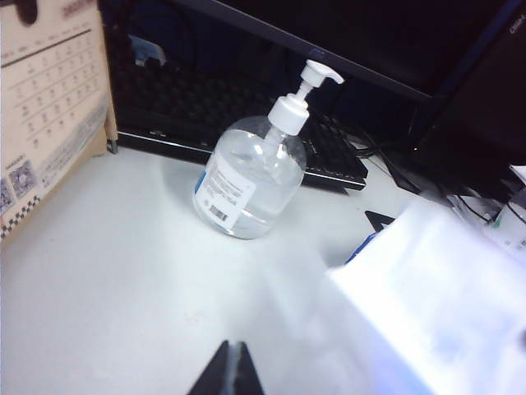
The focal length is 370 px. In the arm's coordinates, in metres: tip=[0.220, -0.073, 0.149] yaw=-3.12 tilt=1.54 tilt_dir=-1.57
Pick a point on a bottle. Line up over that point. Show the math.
Bottle: at (251, 182)
Going straight down, the gripper lands: below the picture
Error right in the picture ≈ 0.022 m
Error up in the picture ≈ 0.211 m
Picture right, in the arm's axes = (cos(yaw), sin(yaw)) = (cos(-3.12), sin(-3.12)) = (-1.000, -0.022)
Picture up, in the arm's axes = (-sin(yaw), cos(yaw)) = (0.022, -1.000)
Move = error right × picture right + error up × picture up = 0.022 × (-1.000, -0.022) + 0.211 × (0.022, -1.000) = (-0.017, -0.211) m
Goal = tip + move = (0.220, -0.073) + (-0.017, -0.211) = (0.203, -0.284) m
Distance to move = √((-0.017)² + (-0.211)²) = 0.212 m
Lined up to begin with (within 0.02 m)? 0.212 ≥ 0.02, so no
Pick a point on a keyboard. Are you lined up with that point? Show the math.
Keyboard: at (197, 103)
Going straight down, the gripper lands: below the picture
Error right in the picture ≈ -0.049 m
Error up in the picture ≈ 0.361 m
Picture right, in the arm's axes = (cos(yaw), sin(yaw)) = (cos(-3.12), sin(-3.12)) = (-1.000, -0.022)
Picture up, in the arm's axes = (-sin(yaw), cos(yaw)) = (0.022, -1.000)
Move = error right × picture right + error up × picture up = -0.049 × (-1.000, -0.022) + 0.361 × (0.022, -1.000) = (0.057, -0.360) m
Goal = tip + move = (0.220, -0.073) + (0.057, -0.360) = (0.277, -0.433) m
Distance to move = √(0.057² + (-0.360)²) = 0.364 m
Lined up (within 0.02 m)? 0.364 ≥ 0.02, so no
